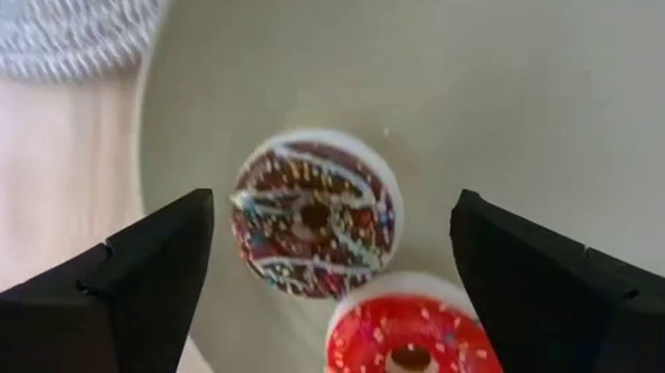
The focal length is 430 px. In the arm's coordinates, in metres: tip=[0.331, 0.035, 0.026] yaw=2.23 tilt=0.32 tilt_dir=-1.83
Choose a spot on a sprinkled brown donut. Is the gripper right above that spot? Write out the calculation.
Sprinkled brown donut: at (313, 215)
Going straight down, the gripper lands at: (342, 208)
Offset right in the picture ≈ -0.007 m
Offset up in the picture ≈ -0.003 m
Picture right, in the arm's axes = (cos(yaw), sin(yaw)) = (cos(2.23), sin(2.23)) = (-0.612, 0.790)
Picture up, in the arm's axes = (-sin(yaw), cos(yaw)) = (-0.790, -0.612)
Move = offset right · picture right + offset up · picture up = -0.007 · (-0.612, 0.790) + (-0.003) · (-0.790, -0.612) = (0.007, -0.004) m
Target = tip + move = (0.331, 0.035) + (0.007, -0.004) = (0.338, 0.031) m
Distance to move = √(0.007² + (-0.004)²) = 0.008 m
Lined up (within 0.02 m)? 0.008 < 0.02, so yes
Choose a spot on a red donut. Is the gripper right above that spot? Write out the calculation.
Red donut: at (411, 340)
Going straight down, the gripper lands at: (342, 208)
Offset right in the picture ≈ 0.019 m
Offset up in the picture ≈ -0.039 m
Picture right, in the arm's axes = (cos(yaw), sin(yaw)) = (cos(2.23), sin(2.23)) = (-0.612, 0.790)
Picture up, in the arm's axes = (-sin(yaw), cos(yaw)) = (-0.790, -0.612)
Move = offset right · picture right + offset up · picture up = 0.019 · (-0.612, 0.790) + (-0.039) · (-0.790, -0.612) = (0.019, 0.039) m
Target = tip + move = (0.331, 0.035) + (0.019, 0.039) = (0.350, 0.074) m
Distance to move = √(0.019² + 0.039²) = 0.043 m
Lined up (within 0.02 m)? 0.043 ≥ 0.02, so no
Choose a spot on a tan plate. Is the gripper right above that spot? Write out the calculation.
Tan plate: at (535, 56)
Going straight down, the gripper lands at: (342, 208)
Offset right in the picture ≈ 0.052 m
Offset up in the picture ≈ 0.041 m
Picture right, in the arm's axes = (cos(yaw), sin(yaw)) = (cos(2.23), sin(2.23)) = (-0.612, 0.790)
Picture up, in the arm's axes = (-sin(yaw), cos(yaw)) = (-0.790, -0.612)
Move = offset right · picture right + offset up · picture up = 0.052 · (-0.612, 0.790) + 0.041 · (-0.790, -0.612) = (-0.064, 0.016) m
Target = tip + move = (0.331, 0.035) + (-0.064, 0.016) = (0.267, 0.051) m
Distance to move = √((-0.064)² + 0.016²) = 0.066 m
Lined up (within 0.02 m)? 0.066 ≥ 0.02, so no
